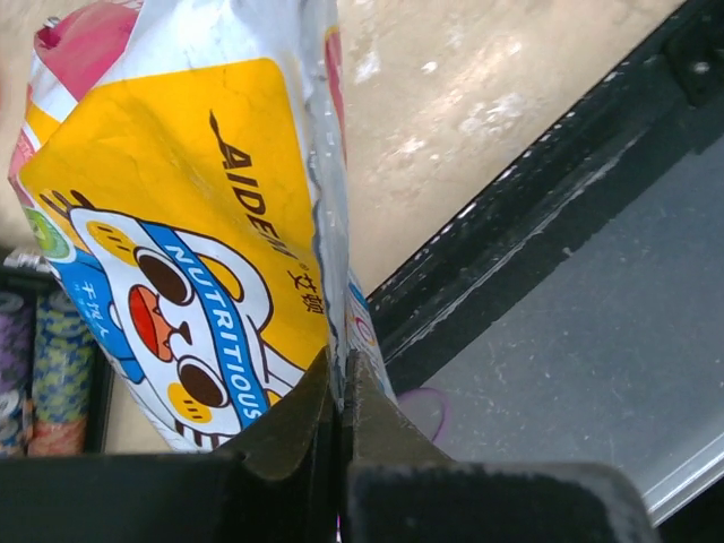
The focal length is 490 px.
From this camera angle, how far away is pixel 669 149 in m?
0.430

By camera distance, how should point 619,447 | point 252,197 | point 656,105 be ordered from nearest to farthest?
point 252,197
point 656,105
point 619,447

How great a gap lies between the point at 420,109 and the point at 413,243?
112 mm

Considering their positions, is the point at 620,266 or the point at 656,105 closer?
the point at 656,105

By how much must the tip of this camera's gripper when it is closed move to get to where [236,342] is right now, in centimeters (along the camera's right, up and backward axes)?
(-3.7, 0.2, -1.3)

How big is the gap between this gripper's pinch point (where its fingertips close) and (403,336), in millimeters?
312

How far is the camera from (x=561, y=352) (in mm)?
503

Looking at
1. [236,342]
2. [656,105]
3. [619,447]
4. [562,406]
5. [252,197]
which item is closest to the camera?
[252,197]

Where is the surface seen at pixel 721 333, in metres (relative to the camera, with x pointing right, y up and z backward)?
(0.413, -0.071, -0.543)

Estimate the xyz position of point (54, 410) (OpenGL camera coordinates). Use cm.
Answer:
(-23.3, -10.5, -36.9)

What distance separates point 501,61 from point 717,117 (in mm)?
218

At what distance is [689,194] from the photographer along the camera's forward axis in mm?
455

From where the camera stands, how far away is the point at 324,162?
3.92 inches

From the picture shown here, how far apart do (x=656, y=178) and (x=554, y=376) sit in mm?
222

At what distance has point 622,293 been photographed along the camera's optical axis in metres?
0.488

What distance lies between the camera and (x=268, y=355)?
0.158m

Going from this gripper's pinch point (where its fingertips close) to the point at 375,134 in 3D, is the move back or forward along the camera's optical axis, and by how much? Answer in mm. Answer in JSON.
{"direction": "forward", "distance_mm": 230}

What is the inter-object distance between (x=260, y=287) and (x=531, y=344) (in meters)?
0.406

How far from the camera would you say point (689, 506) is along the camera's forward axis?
827mm

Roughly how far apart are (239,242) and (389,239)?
28.5 cm

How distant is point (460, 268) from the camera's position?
0.440m

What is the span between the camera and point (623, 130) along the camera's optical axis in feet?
1.357

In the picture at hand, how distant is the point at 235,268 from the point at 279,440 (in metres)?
0.076

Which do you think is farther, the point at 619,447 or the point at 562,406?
the point at 619,447

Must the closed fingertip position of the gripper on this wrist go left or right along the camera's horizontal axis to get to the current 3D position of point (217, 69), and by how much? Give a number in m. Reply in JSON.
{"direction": "left", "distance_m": 0.028}

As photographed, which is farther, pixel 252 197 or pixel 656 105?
pixel 656 105

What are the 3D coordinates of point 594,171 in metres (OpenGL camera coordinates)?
(0.206, 0.089, -0.426)
